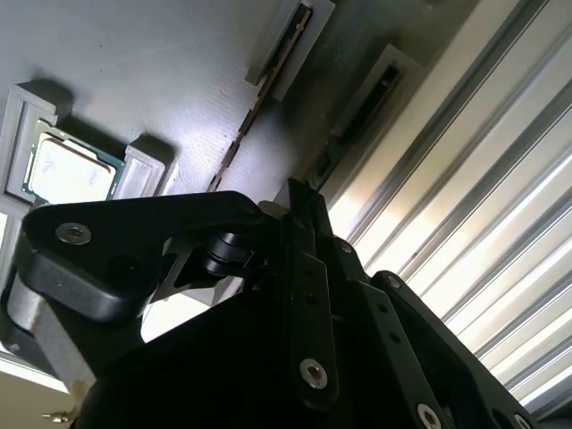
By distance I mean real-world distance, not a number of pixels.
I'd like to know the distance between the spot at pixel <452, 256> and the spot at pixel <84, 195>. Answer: About 7.3in.
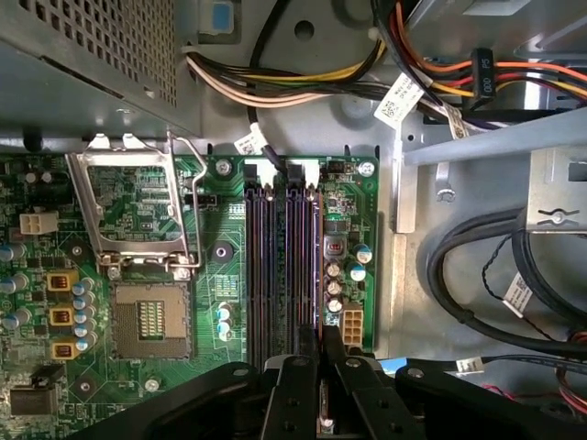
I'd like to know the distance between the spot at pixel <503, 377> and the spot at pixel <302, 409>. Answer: About 7.1in.
